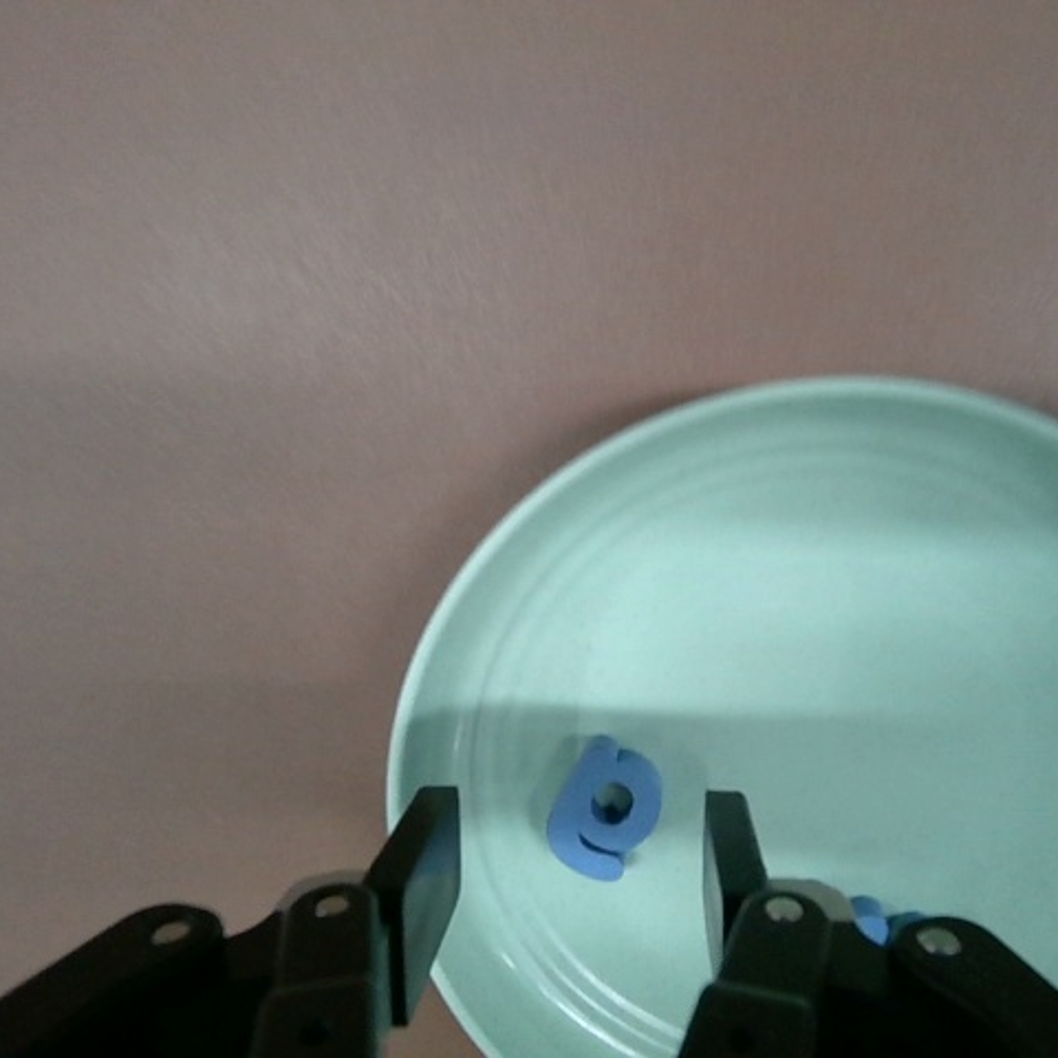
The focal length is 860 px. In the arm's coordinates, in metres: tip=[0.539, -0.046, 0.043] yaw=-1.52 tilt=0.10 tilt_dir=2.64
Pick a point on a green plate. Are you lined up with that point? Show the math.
Green plate: pixel (898, 611)
Going straight down, the gripper lands at: (599, 763)
Offset right in the image ≈ 0.071 m
Offset up in the image ≈ 0.036 m
Image right, in the arm's axes = (cos(yaw), sin(yaw)) = (cos(-1.52), sin(-1.52)) = (0.051, -0.999)
Image up, in the arm's axes = (-sin(yaw), cos(yaw)) = (0.999, 0.051)
Move = offset right · image right + offset up · image up = 0.071 · (0.051, -0.999) + 0.036 · (0.999, 0.051) = (0.040, -0.069) m
Goal = tip + move = (0.539, -0.046) + (0.040, -0.069) = (0.579, -0.115) m
Distance to move = √(0.040² + (-0.069)²) = 0.080 m
Lined up (within 0.02 m)? 0.080 ≥ 0.02, so no
